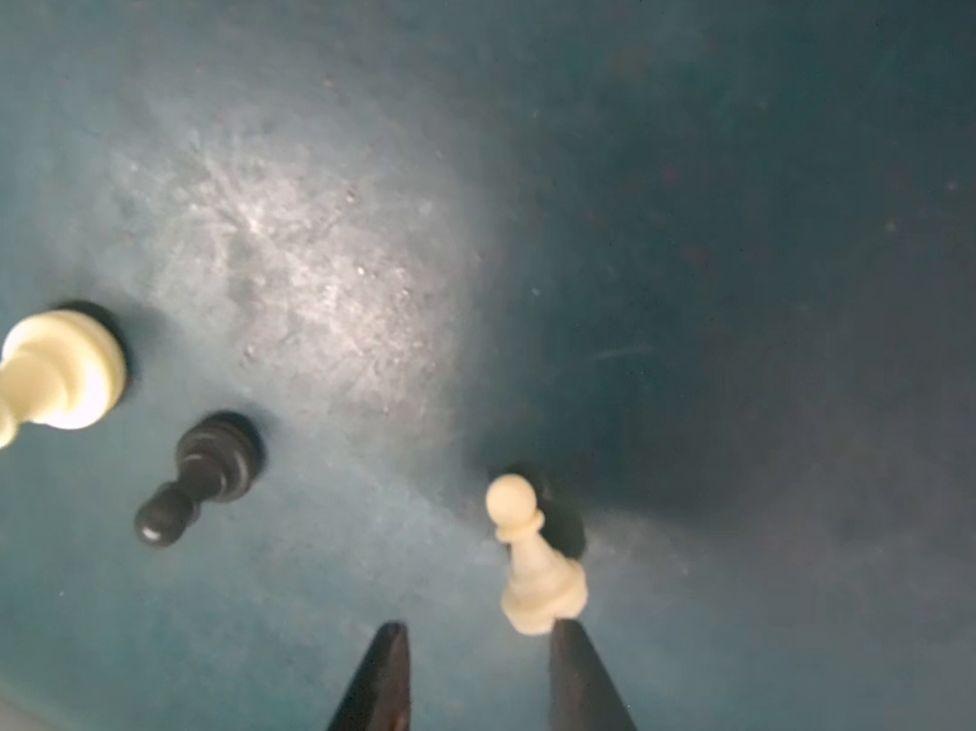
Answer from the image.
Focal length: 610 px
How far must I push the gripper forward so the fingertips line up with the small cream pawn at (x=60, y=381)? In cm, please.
The small cream pawn at (x=60, y=381) is 3.1 cm ahead.
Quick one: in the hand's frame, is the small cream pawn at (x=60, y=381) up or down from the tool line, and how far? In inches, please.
The up/down move of the end effector in its own frame that lines it up with the small cream pawn at (x=60, y=381) is 1.1 in up.
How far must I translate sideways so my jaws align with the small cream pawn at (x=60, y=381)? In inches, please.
2.9 in left, approximately.
